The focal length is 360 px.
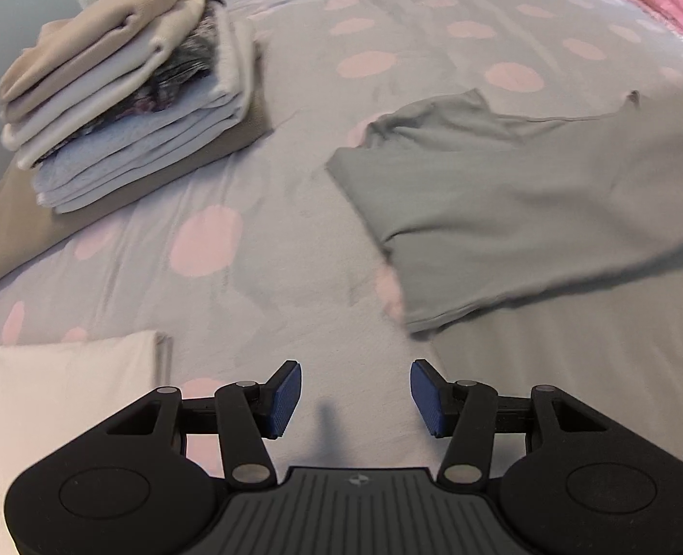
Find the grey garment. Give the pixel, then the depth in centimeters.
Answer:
(525,191), 23.2 centimeters

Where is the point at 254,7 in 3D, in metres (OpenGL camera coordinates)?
(-0.200, 0.599, -0.623)

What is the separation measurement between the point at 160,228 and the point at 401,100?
26.1 centimetres

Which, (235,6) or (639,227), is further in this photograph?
(235,6)

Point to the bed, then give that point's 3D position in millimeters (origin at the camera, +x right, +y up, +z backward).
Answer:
[284, 260], at (-41, 13, -258)

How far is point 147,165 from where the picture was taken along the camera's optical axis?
0.310m

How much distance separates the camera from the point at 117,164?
29.3cm

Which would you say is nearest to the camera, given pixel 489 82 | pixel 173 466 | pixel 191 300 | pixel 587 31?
pixel 173 466

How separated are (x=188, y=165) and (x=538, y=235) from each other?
310 millimetres

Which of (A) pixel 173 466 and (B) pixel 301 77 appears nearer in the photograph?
(A) pixel 173 466

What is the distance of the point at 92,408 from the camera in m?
0.213

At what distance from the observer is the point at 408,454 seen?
182mm

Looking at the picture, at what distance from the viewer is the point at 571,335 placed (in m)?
0.184

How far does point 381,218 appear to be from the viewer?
251 millimetres

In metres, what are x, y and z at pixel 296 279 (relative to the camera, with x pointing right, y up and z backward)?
(-0.031, -0.002, -0.248)

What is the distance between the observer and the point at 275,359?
8.81 inches

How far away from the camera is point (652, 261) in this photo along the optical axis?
0.191 metres

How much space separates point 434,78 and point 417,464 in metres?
0.364

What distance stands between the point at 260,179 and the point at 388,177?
11.1 cm
